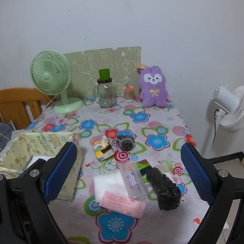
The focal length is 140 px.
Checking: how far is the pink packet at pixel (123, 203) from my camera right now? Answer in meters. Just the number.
0.240
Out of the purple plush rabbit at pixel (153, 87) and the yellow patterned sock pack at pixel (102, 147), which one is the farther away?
purple plush rabbit
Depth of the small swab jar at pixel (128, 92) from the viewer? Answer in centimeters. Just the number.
71.5
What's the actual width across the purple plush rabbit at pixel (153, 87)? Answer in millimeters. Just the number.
130
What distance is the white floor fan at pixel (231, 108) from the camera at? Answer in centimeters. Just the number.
61.4
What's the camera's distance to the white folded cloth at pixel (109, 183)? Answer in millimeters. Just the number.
283
